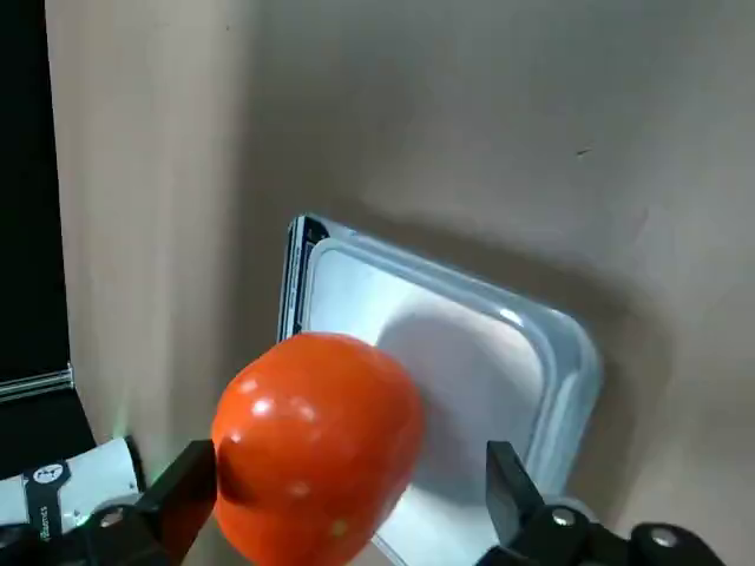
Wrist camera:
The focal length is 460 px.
Input: How far is the silver plate at 454,377 in front of your fingers, counting only the gripper's forward direction (centimetres)?
Output: 3 centimeters along the approach axis.
Input: How far left or right of the fingertips is the silver plate at 454,377 (centimetres)?
Output: About 4 centimeters to the right.
Input: How far is the tomato at 320,447 from my fingertips (centimetres)?
Output: 2 centimeters, roughly.
